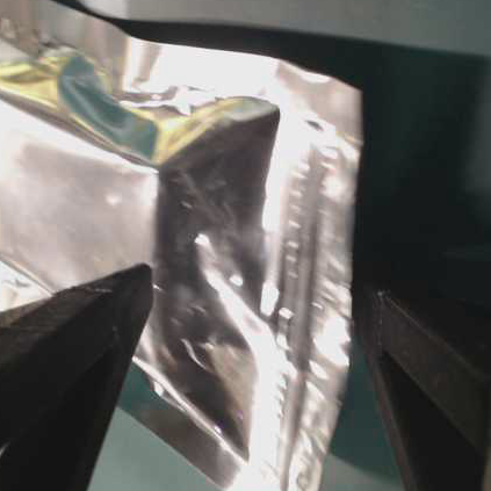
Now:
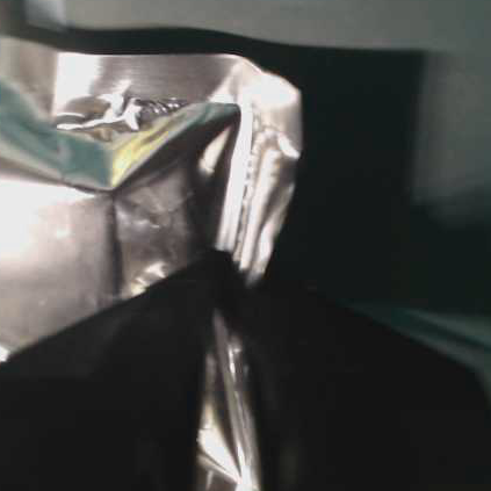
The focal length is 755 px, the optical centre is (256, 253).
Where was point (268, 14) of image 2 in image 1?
[351, 12]
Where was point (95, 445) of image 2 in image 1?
on the gripper
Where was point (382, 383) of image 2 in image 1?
on the gripper
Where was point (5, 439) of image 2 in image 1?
on the gripper
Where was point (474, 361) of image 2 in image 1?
on the gripper
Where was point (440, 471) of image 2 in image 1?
on the gripper
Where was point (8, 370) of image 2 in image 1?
on the gripper
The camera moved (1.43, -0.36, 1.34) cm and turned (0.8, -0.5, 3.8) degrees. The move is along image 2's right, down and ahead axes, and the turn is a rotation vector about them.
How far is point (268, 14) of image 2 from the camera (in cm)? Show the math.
Match in image 1: (351, 12)
Lens distortion: small
Corrected for the turn = (351, 12) rotated by (-0.8, 0.5, -3.8) degrees = (341, 17)
Shift in x = 341 - 268 = 73 px
Pixels from centre = 341 - 256 = 85 px
Depth = (focal length * move right - pixels from centre * move ahead) / shift = (755 * 1.43 - 85 * 1.34) / 73 = (1079.65 - 113.9) / 73 = 965.75 / 73 = 13.2 cm
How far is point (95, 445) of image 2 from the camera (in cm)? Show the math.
Match in image 1: it moves with the camera, so can't triangulate
Estimated depth ≈ 9.3 cm
